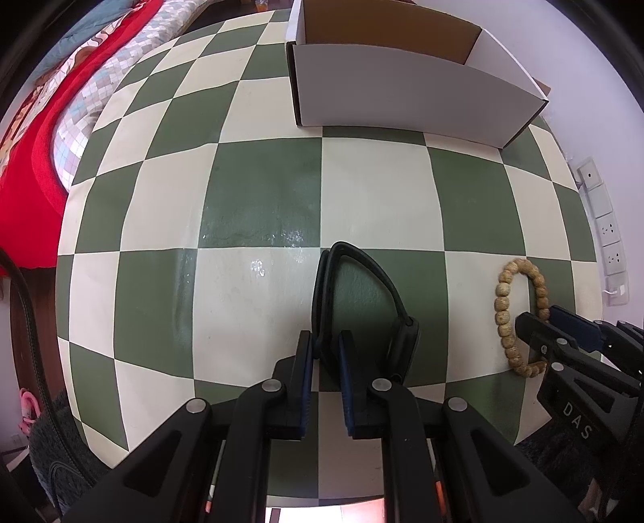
Work out how far the black wristband at (362, 298) is from the camera's viewpoint. Use millimetres. Roughly is fine. -> 135 millimeters
What's the range from the camera to the spot at (269, 136) (millimetres)? Roughly is fine. -> 153 millimeters
Under 70 millimeters from the camera, the spot at (270, 198)? Return a boolean. -> false
Need depth of the checkered tabletop at (262, 209) from the camera. Use millimetres. Roughly is fine. -> 143 millimeters
what depth is the spot at (487, 412) at
Use millimetres. Roughly is fine. -> 121 millimeters
